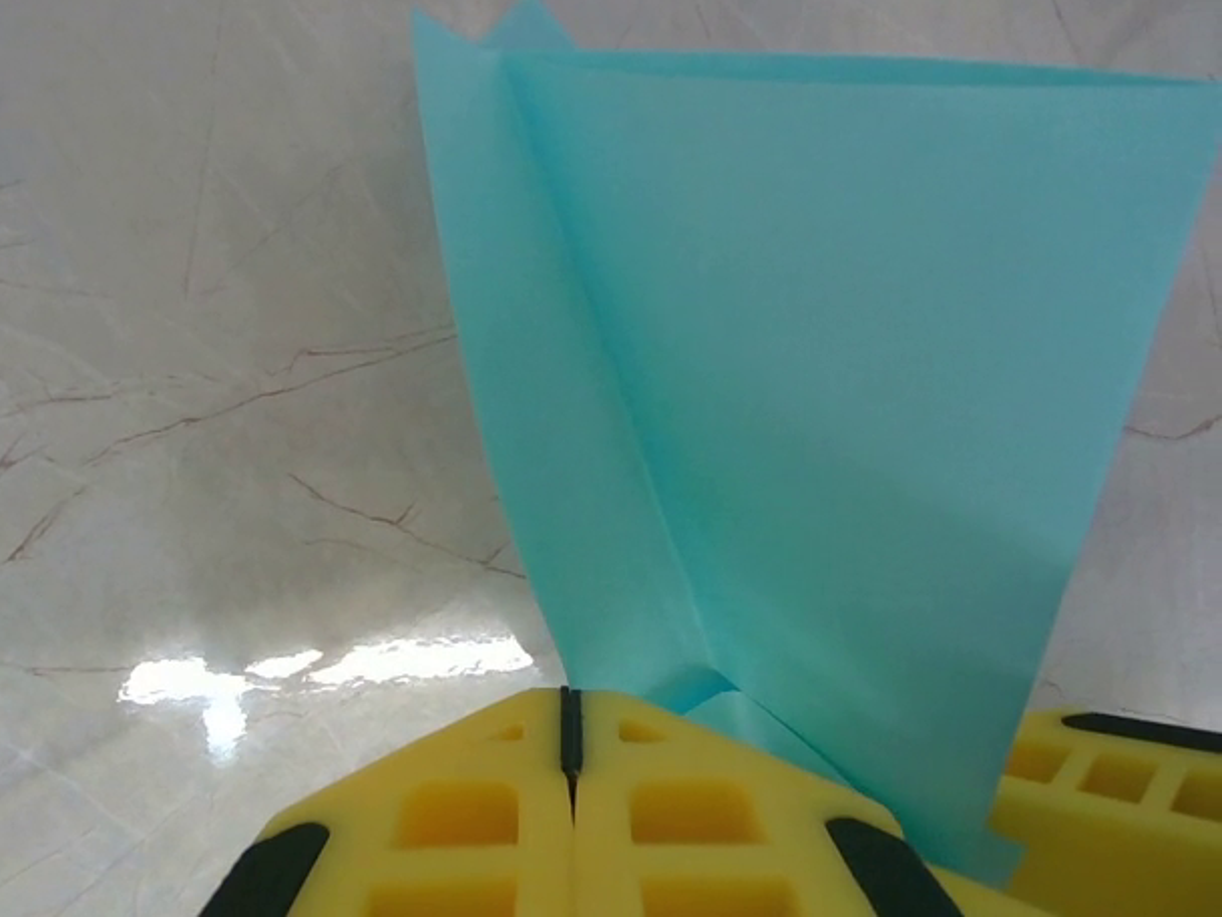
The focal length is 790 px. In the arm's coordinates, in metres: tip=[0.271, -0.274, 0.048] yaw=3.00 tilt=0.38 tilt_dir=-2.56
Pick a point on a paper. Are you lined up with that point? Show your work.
Paper: pixel (821, 354)
Going straight down, the gripper lands at: (514, 626)
Offset right in the picture ≈ 0.033 m
Offset up in the picture ≈ 0.043 m
Picture right, in the arm's axes = (cos(yaw), sin(yaw)) = (cos(3.00), sin(3.00)) = (-0.990, 0.141)
Picture up, in the arm's axes = (-sin(yaw), cos(yaw)) = (-0.141, -0.990)
Move = offset right · picture right + offset up · picture up = 0.033 · (-0.990, 0.141) + 0.043 · (-0.141, -0.990) = (-0.039, -0.038) m
Target = tip + move = (0.271, -0.274) + (-0.039, -0.038) = (0.232, -0.312) m
Length of the move = √((-0.039)² + (-0.038)²) = 0.054 m
Lined up (within 0.02 m)? 0.054 ≥ 0.02, so no
